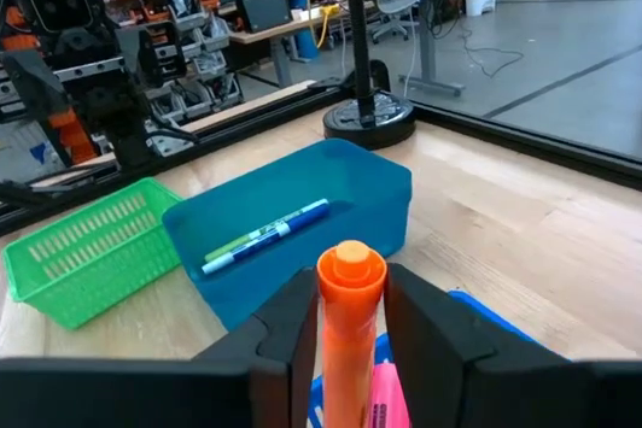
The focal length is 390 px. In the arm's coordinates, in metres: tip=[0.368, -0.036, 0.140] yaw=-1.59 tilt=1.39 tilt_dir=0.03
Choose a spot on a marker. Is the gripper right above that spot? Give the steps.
Marker: pixel (351, 310)
Spot straight below the gripper: (346, 278)
Error right in the picture ≈ -0.001 m
Error up in the picture ≈ -0.006 m
Picture right, in the arm's axes = (cos(yaw), sin(yaw)) = (cos(-1.59), sin(-1.59)) = (-0.019, -1.000)
Picture up, in the arm's axes = (-sin(yaw), cos(yaw)) = (1.000, -0.019)
Move = error right × picture right + error up × picture up = -0.001 × (-0.019, -1.000) + (-0.006) × (1.000, -0.019) = (-0.006, 0.001) m
Goal = tip + move = (0.368, -0.036) + (-0.006, 0.001) = (0.362, -0.035) m
Length of the move = √((-0.006)² + 0.001²) = 0.006 m
Lined up (within 0.02 m)? 0.006 < 0.02, so yes
